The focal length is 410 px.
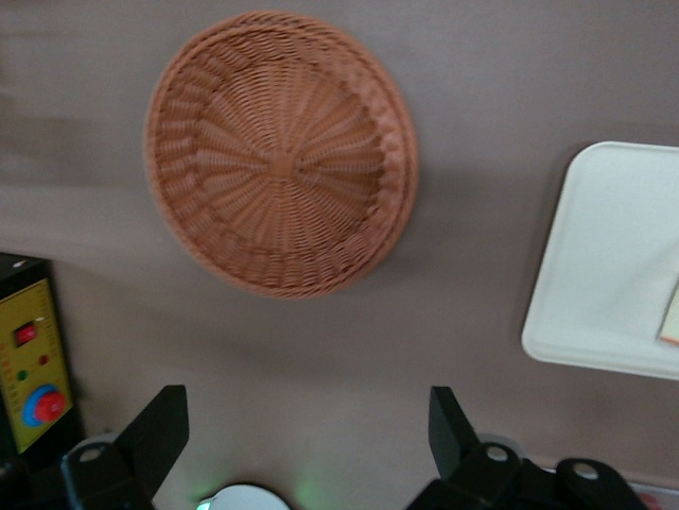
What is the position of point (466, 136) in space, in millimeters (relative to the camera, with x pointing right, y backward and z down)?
(132, -438, -132)

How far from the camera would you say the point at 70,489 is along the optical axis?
0.09 metres

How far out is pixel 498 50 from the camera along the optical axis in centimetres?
40.6

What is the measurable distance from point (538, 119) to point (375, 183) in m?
0.18

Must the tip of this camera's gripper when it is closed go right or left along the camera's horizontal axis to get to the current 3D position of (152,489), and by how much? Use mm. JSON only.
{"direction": "left", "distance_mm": 44}

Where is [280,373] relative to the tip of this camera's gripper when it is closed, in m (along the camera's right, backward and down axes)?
(-0.077, -0.429, 0.110)

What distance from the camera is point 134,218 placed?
537 mm

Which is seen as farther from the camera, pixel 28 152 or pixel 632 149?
pixel 28 152

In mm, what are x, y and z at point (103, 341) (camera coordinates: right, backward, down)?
(-364, -623, 123)

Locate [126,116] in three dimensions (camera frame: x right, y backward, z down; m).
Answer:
(-0.258, -0.488, -0.172)

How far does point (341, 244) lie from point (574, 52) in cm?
30.6

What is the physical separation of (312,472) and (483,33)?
2.110 feet

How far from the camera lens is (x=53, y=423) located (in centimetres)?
61.5

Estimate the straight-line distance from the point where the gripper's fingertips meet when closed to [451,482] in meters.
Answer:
0.08

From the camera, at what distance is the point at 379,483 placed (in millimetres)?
642

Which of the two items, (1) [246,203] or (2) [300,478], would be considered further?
(2) [300,478]

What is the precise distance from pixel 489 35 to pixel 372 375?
428 millimetres

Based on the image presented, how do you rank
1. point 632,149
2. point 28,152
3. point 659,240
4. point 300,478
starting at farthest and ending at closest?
point 300,478, point 28,152, point 659,240, point 632,149

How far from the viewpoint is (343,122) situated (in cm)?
44.5

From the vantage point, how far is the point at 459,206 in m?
0.47

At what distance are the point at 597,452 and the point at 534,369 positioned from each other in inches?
6.37

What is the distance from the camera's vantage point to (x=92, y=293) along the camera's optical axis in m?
0.59

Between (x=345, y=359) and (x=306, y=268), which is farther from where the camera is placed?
(x=345, y=359)

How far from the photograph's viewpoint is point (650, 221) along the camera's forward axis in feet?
1.44

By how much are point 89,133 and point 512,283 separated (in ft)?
1.79

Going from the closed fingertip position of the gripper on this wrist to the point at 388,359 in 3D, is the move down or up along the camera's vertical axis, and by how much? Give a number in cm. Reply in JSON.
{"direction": "down", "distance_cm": 8.1}

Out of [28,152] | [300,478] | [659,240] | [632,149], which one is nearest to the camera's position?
[632,149]
